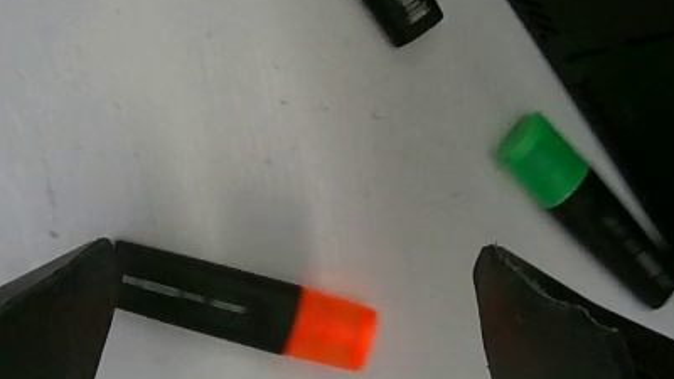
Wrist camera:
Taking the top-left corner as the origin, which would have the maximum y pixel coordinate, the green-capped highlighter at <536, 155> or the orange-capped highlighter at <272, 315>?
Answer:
The orange-capped highlighter.
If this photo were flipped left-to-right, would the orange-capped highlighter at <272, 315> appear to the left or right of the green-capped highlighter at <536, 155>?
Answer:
Right.
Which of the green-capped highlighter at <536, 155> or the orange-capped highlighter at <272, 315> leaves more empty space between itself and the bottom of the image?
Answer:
The green-capped highlighter.
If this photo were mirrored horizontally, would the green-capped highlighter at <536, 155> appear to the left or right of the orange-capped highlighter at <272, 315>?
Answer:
Left.
